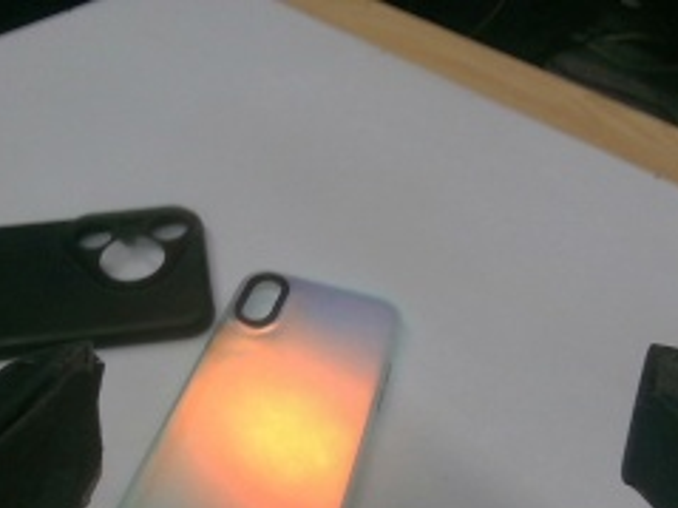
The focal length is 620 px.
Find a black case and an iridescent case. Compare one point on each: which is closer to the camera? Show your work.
Black case: pixel (4, 290), depth ≈ 26.6 cm
Iridescent case: pixel (259, 438), depth ≈ 23.5 cm
Comparison: 23.5 < 26.6
Answer: iridescent case
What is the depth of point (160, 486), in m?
0.223
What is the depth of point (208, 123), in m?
0.365
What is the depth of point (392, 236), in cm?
31.0
